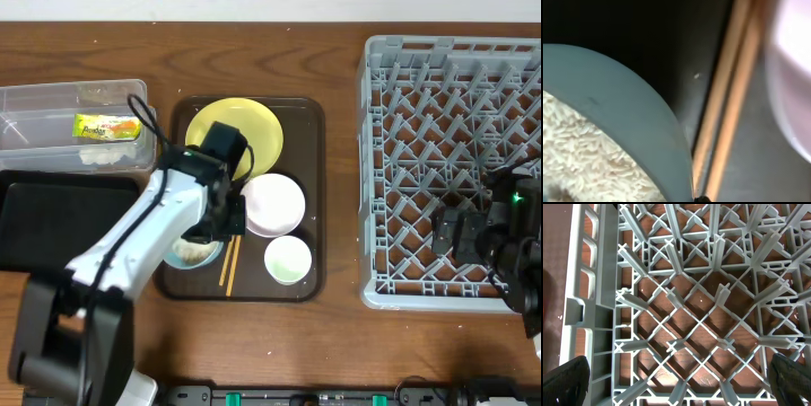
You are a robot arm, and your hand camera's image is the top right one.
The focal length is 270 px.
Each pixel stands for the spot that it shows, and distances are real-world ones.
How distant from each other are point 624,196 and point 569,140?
1.41 inches

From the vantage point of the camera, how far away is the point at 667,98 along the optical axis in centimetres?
13.9

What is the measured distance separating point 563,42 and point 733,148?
104mm

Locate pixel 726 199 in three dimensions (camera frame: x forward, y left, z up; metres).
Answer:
(0.166, -0.031, -0.062)

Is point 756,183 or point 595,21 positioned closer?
point 595,21

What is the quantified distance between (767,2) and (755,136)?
0.231 feet

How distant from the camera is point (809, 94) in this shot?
13.7cm

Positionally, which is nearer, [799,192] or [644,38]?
[644,38]

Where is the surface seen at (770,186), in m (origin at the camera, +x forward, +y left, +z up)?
(0.163, -0.058, -0.054)

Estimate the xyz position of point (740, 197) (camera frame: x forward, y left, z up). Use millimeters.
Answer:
(166, -41, -61)

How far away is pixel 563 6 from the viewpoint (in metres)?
0.123

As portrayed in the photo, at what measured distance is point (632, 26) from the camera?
126mm

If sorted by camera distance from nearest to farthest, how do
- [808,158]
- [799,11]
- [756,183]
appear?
[808,158] < [799,11] < [756,183]

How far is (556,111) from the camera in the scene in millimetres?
115

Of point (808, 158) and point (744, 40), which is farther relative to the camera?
point (744, 40)

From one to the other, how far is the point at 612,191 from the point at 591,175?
1.2 centimetres

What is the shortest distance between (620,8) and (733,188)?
0.395ft

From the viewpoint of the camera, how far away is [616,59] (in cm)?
13.1

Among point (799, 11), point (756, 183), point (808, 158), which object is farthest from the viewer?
point (756, 183)

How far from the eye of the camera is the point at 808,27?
125 mm

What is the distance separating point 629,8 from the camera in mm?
123

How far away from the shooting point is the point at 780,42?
0.418 feet

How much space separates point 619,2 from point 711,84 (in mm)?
58
